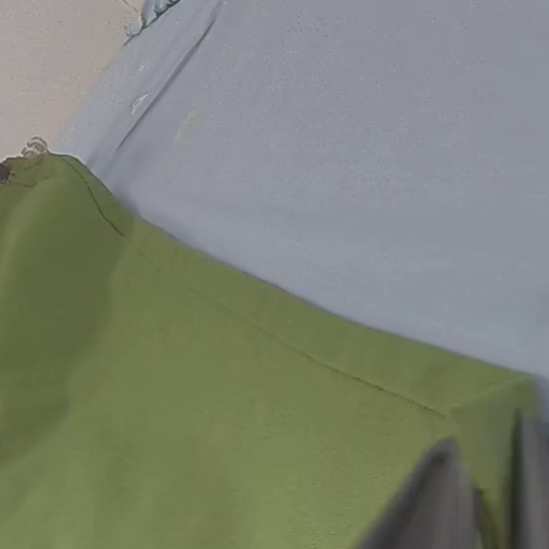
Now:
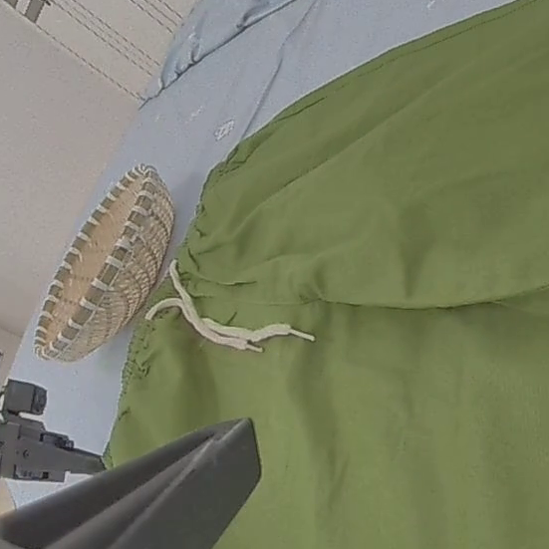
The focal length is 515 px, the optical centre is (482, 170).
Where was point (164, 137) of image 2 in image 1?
[113, 89]
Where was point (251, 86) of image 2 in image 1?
[181, 49]
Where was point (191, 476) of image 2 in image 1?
on the gripper
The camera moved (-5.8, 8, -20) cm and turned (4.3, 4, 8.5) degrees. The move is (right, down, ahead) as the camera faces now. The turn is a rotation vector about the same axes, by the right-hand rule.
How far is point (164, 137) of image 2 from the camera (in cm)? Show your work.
Match in image 1: (113, 89)
Lens distortion: too large to triangulate
Estimated depth ≈ 90.1 cm
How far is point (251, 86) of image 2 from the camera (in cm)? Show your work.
Match in image 1: (181, 49)
Lens distortion: too large to triangulate
Estimated depth ≈ 72.1 cm
